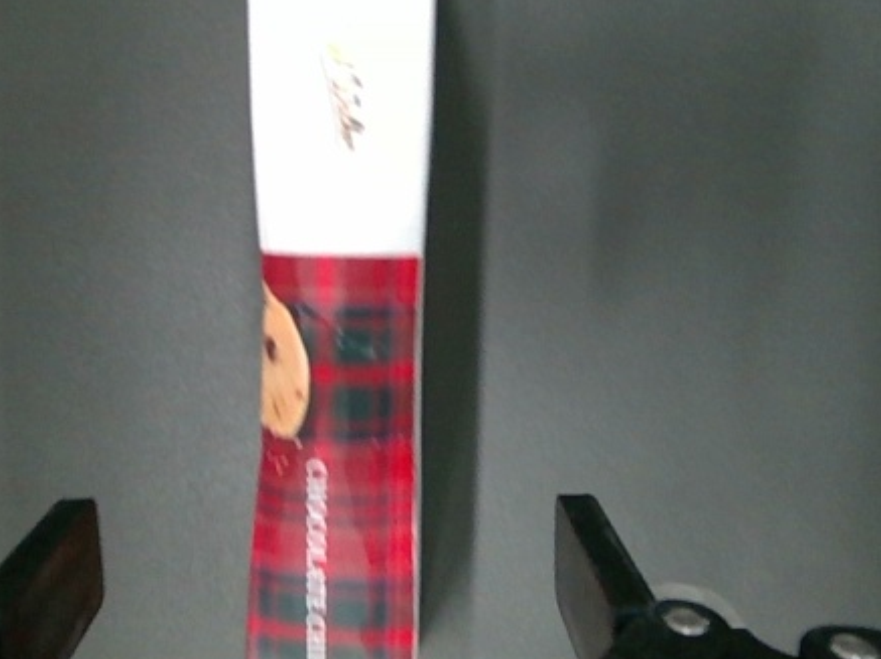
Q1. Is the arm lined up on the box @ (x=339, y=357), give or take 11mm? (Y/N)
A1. N

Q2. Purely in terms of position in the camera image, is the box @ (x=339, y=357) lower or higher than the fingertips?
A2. higher

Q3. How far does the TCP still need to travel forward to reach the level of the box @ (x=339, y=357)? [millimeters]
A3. about 13mm

